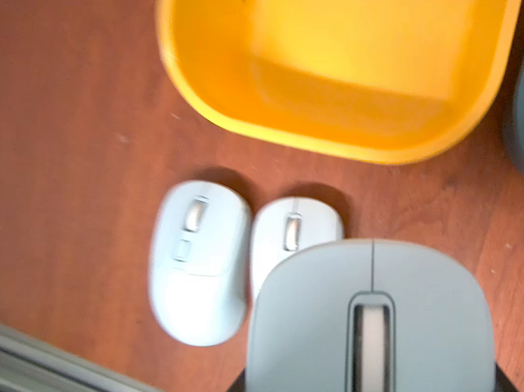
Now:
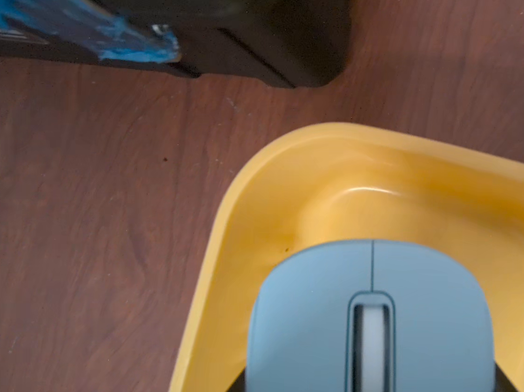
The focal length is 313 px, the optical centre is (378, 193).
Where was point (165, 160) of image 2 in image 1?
out of view
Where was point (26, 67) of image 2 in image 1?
out of view
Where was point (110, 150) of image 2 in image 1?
out of view
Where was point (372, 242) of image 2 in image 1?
moved
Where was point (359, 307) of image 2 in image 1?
moved
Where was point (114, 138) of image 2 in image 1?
out of view
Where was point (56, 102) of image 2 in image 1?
out of view
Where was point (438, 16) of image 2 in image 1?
out of view
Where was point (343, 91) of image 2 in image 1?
out of view
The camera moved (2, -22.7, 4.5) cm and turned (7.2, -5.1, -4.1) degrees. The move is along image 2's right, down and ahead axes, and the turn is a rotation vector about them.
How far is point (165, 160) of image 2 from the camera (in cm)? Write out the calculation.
In image 1: out of view, so can't triangulate
Depth by eye ≈ 21.0 cm
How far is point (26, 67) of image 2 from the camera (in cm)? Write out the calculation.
In image 1: out of view, so can't triangulate
Depth by eye ≈ 23.8 cm
